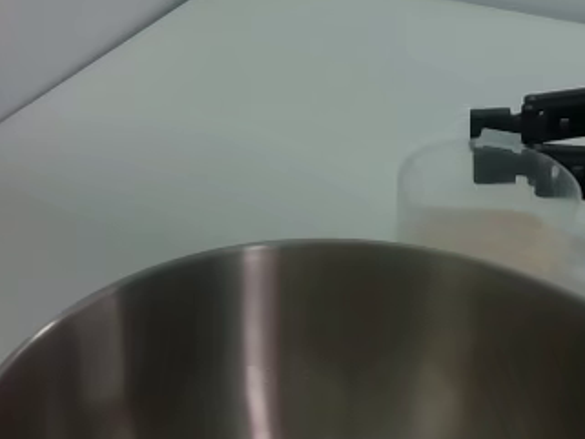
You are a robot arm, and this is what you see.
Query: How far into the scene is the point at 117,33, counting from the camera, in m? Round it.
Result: around 0.73 meters
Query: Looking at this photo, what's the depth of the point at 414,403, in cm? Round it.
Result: around 39 centimeters
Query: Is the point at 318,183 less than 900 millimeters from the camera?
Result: yes
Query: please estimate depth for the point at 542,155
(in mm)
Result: around 506 millimeters
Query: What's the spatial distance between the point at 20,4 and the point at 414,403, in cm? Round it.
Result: around 36 centimeters
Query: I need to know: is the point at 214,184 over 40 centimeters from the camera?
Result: yes
